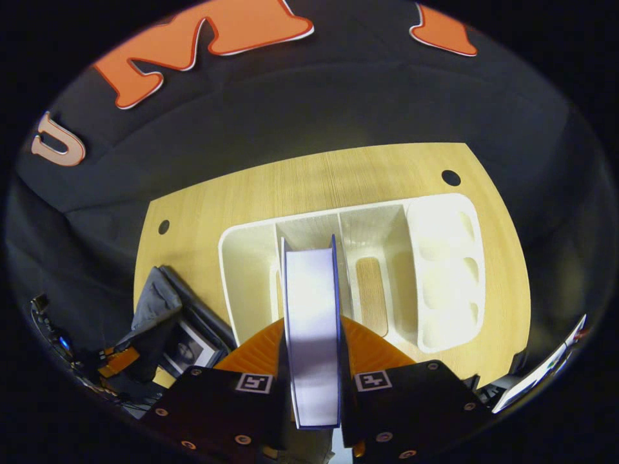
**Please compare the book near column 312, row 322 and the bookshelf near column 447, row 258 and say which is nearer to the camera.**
the book

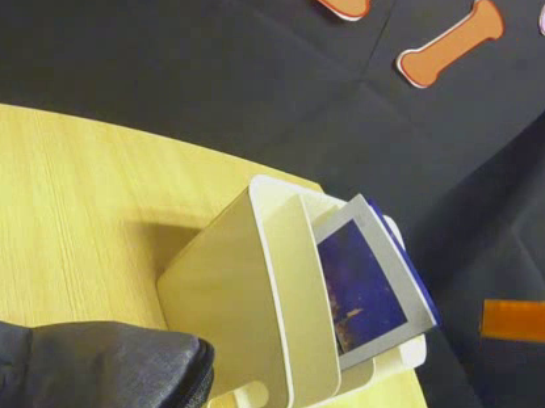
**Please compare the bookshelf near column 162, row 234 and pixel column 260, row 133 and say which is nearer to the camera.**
the bookshelf near column 162, row 234

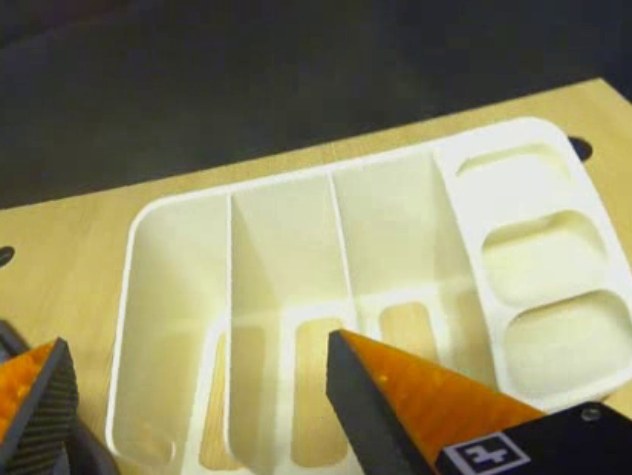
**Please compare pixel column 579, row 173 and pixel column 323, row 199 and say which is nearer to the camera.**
pixel column 579, row 173

